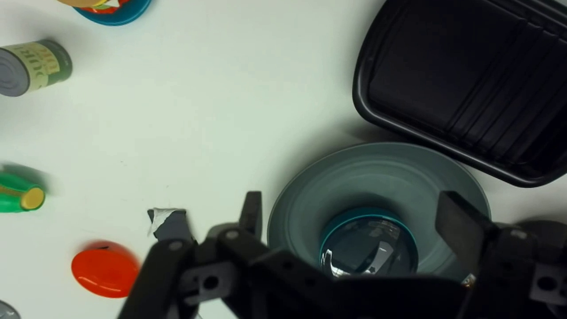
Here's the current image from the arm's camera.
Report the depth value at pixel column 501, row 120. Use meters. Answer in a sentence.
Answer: From the viewpoint of this photo, pixel column 501, row 120 is 0.333 meters away.
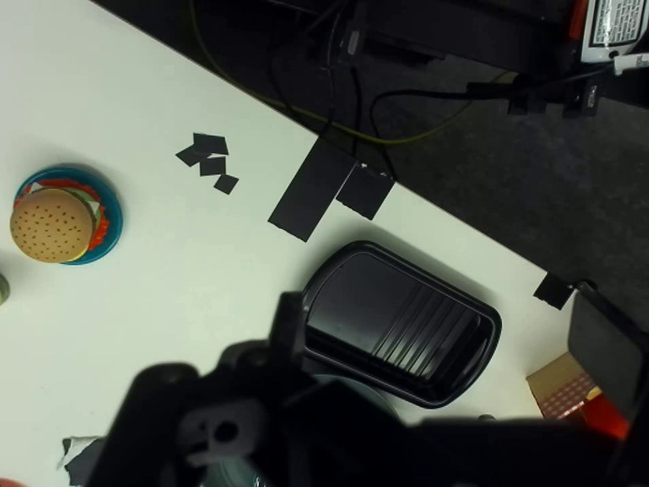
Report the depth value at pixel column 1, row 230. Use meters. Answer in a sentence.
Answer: From the viewpoint of this photo, pixel column 1, row 230 is 0.505 meters away.
